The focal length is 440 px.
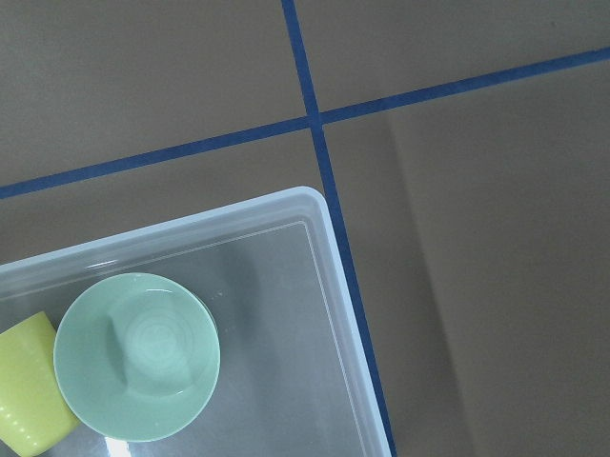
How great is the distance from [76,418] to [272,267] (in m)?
0.180

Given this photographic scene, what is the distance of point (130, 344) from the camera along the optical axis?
0.347m

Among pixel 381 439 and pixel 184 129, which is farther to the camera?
pixel 184 129

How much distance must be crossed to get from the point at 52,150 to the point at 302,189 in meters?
0.236

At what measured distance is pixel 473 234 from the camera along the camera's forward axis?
356mm

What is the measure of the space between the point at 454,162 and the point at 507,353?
15.9cm

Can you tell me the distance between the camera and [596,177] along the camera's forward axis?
35.5 cm

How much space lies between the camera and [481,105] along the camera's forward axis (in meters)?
0.357

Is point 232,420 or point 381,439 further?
point 232,420

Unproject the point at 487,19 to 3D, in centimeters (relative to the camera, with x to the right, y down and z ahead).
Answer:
(14.7, -17.1, 35.7)

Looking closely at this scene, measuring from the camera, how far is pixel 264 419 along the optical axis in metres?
0.355

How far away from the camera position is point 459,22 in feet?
1.173

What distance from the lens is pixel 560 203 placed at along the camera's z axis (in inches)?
13.98

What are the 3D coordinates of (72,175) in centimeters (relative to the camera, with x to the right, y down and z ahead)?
(-19.0, -4.5, 36.3)

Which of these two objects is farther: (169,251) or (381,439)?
(169,251)

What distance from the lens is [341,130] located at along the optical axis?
35.9cm

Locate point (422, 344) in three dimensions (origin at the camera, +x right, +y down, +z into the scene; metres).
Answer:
(0.094, 0.091, 0.356)

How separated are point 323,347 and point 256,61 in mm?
238

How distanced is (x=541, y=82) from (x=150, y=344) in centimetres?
37.5

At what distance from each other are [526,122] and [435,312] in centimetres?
17.0

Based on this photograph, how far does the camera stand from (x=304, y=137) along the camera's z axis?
360 millimetres
